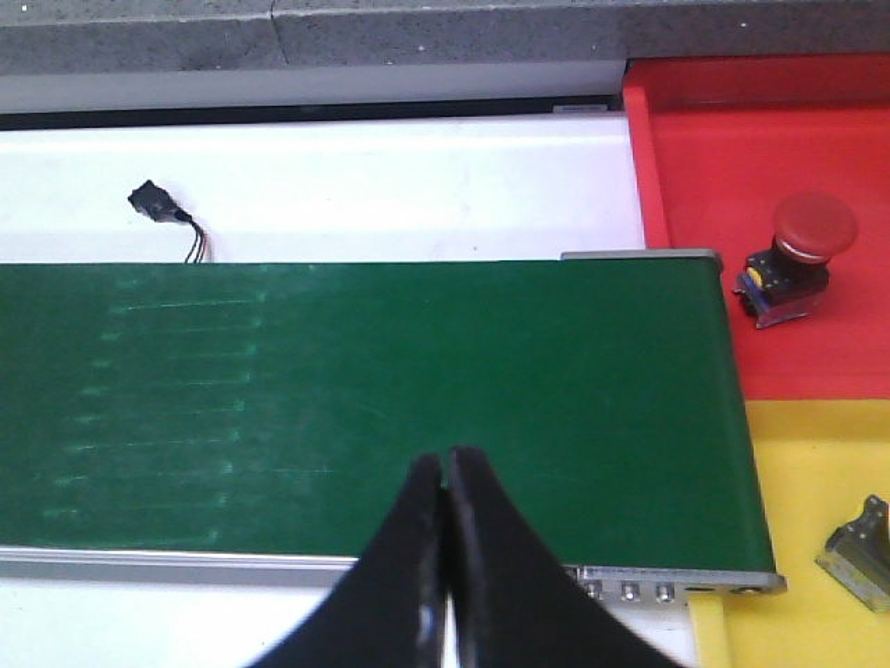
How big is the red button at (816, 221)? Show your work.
True size ≈ 3.6 cm
Edge pixels: (816, 192), (816, 262)
Apparent size = 262 − 192 = 70 px
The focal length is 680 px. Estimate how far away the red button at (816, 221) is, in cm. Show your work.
Depth = focal length × true size / apparent size = 680 × 3.6 / 70 = 35.0 cm
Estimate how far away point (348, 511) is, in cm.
28.5
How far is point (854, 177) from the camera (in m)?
0.429
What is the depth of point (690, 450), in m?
0.286
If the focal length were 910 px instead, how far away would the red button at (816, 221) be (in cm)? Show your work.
Depth = focal length × true size / apparent size = 910 × 3.6 / 70 = 46.8 cm
